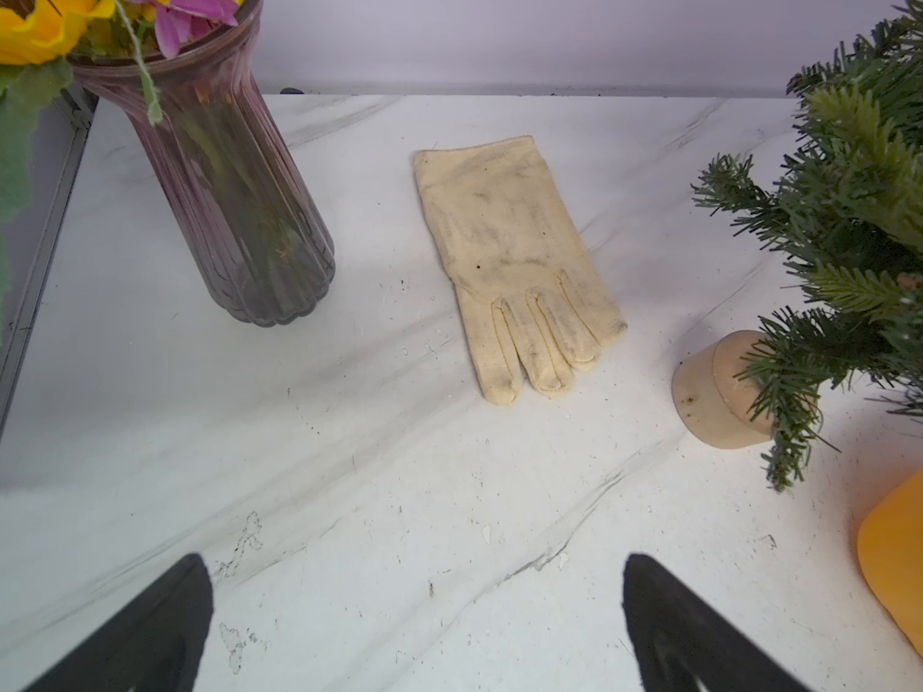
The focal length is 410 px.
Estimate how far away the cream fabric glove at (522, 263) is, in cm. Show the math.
Physical size: about 24.7 cm
Opposite edges: (484, 145), (565, 392)
Size in pixels = sqrt((565 - 484)^2 + (392 - 145)^2) = 260 px
Distance = focal length * physical size / size in pixels = 410 * 24.7 / 260 = 39.0 cm
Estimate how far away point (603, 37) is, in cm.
44.8
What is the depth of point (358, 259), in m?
0.372
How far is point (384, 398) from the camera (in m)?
0.327
